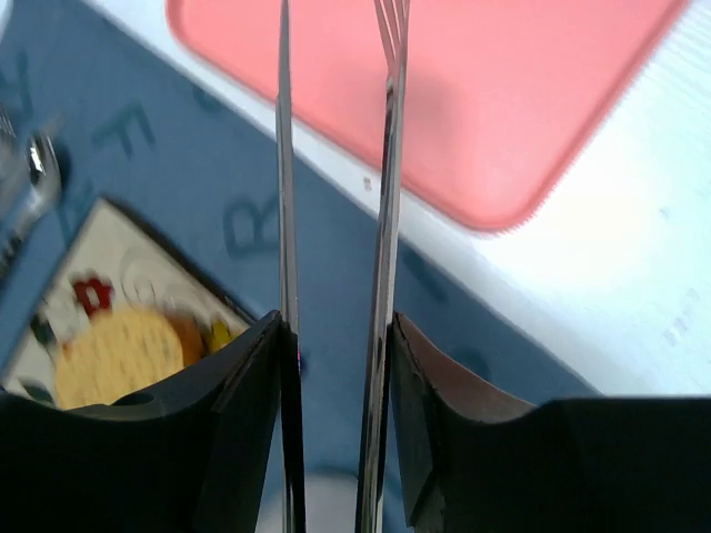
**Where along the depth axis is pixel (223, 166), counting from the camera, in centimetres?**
32.4 cm

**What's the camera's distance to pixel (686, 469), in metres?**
0.031 m

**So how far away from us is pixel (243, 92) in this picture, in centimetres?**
31.7 cm

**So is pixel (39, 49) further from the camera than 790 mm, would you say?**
no

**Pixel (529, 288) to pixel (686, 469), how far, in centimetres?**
25.9 cm

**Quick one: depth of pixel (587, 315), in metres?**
0.267 m

